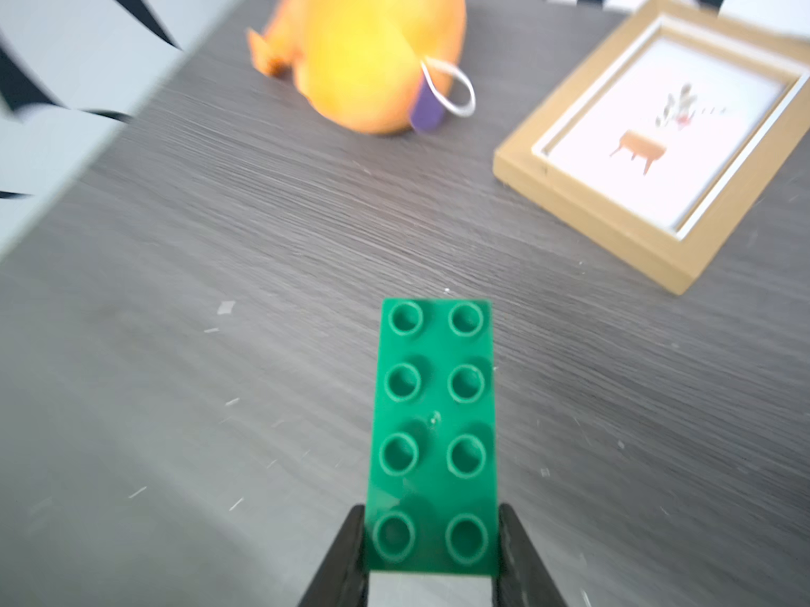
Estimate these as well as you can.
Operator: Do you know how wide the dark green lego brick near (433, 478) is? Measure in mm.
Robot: 28 mm
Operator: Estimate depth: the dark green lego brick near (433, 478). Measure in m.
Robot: 0.079 m
